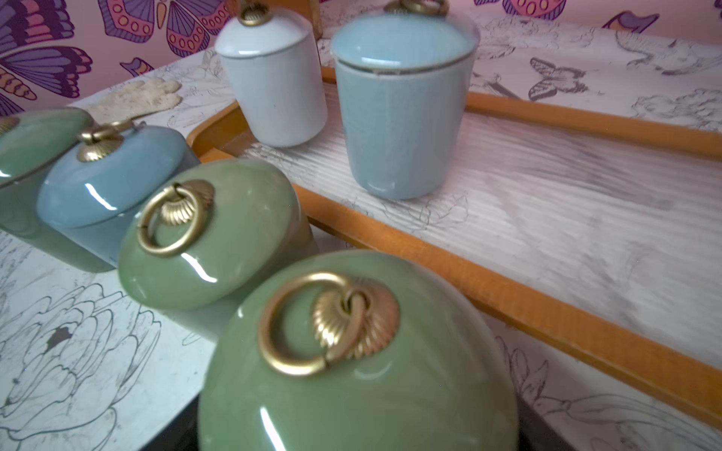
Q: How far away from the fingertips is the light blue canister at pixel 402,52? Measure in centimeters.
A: 12.9 centimeters.
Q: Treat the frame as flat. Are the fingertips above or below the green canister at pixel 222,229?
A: Below.
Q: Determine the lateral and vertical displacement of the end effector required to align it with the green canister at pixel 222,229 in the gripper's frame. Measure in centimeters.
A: 5.1 centimeters left and 4.3 centimeters up.
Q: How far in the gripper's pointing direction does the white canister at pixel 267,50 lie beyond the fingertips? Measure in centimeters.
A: 14.1 centimeters.
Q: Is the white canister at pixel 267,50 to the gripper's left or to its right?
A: Left.
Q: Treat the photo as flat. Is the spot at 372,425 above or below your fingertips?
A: Below.
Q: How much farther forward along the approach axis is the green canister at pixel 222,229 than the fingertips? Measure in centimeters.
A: 2.1 centimeters.
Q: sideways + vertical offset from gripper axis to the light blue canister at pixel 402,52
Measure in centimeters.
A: 2.1 centimeters right and 10.1 centimeters up.
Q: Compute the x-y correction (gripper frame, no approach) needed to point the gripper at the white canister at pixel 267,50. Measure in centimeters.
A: 6.2 centimeters left and 10.8 centimeters up.
